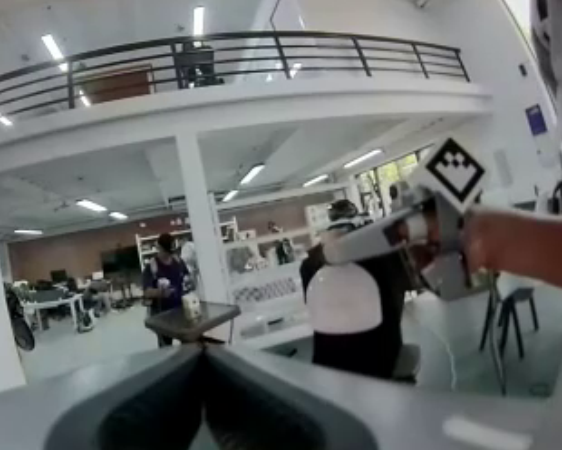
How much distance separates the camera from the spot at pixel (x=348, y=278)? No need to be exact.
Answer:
0.3 m.
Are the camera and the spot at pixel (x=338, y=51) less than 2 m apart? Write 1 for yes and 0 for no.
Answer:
0
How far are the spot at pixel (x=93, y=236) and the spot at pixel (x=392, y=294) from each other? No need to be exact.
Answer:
6.0 m.
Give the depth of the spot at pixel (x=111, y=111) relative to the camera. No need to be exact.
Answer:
2.3 m.
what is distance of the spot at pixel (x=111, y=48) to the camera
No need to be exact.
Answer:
2.6 m.
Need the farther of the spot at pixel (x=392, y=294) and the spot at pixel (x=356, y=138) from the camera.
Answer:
The spot at pixel (x=356, y=138).
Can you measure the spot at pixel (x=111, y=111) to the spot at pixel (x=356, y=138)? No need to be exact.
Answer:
3.8 m.
